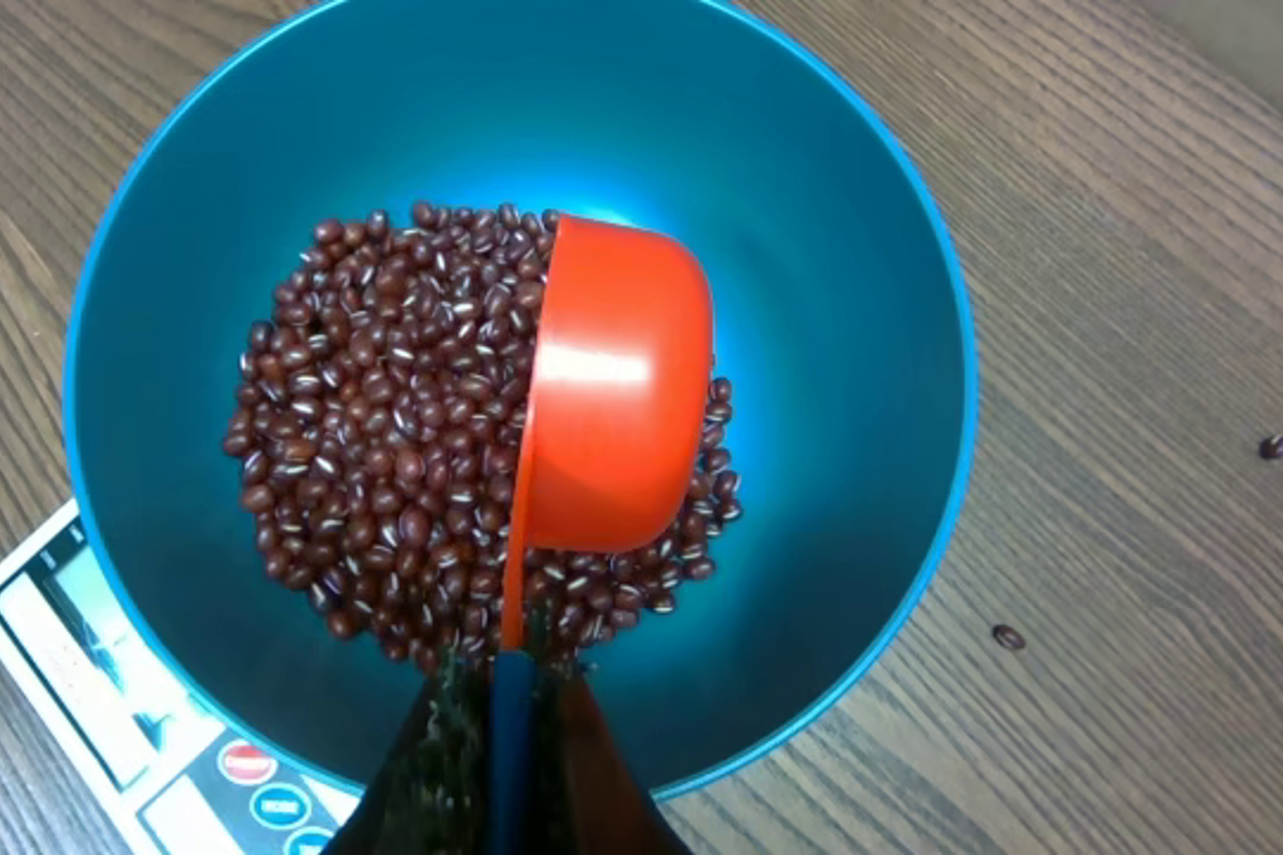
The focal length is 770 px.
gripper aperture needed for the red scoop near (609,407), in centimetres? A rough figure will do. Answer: The red scoop near (609,407): about 3 centimetres.
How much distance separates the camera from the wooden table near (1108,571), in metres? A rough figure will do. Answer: The depth is 0.23 metres.
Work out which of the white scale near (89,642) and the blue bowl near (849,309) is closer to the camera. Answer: I'd say the blue bowl.
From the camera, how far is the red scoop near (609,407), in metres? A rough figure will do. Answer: 0.12 metres from the camera.
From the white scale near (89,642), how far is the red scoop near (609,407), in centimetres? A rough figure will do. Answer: Just about 17 centimetres.
